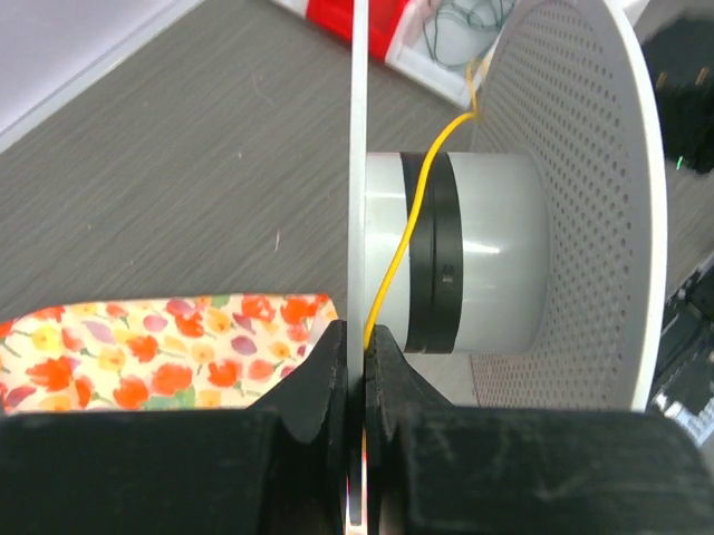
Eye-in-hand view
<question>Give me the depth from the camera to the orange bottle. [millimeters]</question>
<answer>I can't see the orange bottle here.</answer>
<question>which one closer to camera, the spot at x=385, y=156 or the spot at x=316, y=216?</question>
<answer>the spot at x=385, y=156</answer>
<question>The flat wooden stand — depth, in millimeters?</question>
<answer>There isn't a flat wooden stand in this view.</answer>
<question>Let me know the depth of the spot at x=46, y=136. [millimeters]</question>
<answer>619 millimeters</answer>
